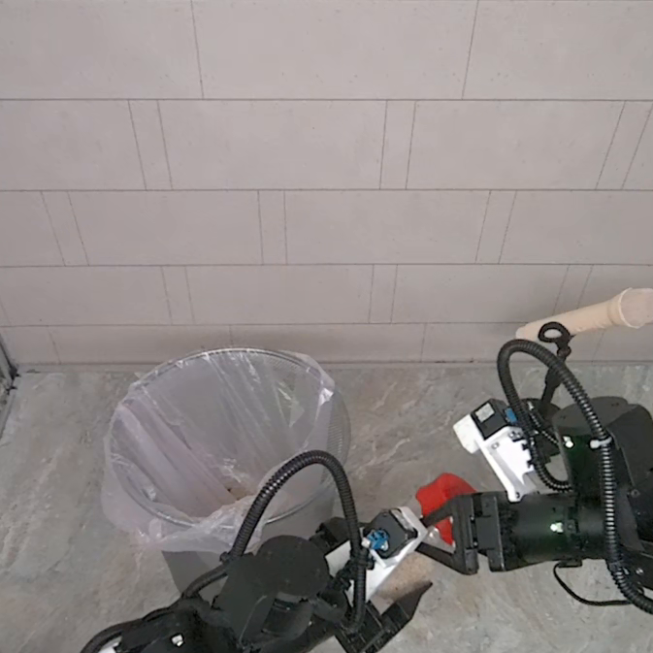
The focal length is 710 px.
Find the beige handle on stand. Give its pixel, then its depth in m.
(632, 308), 0.870 m
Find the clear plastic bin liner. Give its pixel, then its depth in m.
(190, 440), 0.889 m
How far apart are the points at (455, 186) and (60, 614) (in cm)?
79.6
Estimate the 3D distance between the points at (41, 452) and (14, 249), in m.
0.31
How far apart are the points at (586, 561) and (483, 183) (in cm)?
63.2
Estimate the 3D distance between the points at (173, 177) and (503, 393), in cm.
61.8
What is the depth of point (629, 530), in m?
0.51
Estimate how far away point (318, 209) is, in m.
1.04
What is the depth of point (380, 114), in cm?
93.4
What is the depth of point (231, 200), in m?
1.02
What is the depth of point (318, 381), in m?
0.82
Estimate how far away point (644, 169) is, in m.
0.99
